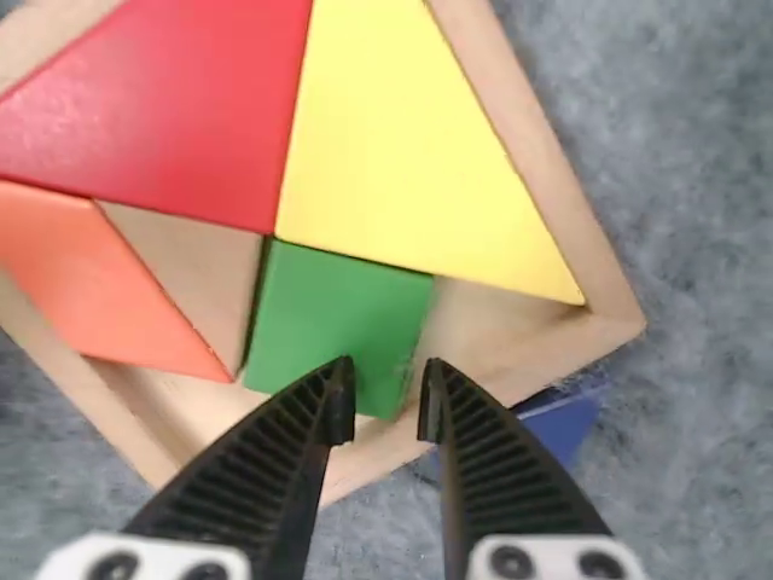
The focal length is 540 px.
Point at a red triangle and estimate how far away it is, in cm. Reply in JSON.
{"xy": [162, 114], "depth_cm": 10.8}
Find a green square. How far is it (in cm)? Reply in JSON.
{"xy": [329, 307], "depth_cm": 12.1}
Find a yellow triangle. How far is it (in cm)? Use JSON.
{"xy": [401, 178], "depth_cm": 11.3}
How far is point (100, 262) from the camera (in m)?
0.12
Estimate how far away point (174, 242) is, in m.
0.12
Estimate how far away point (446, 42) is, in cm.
10.8
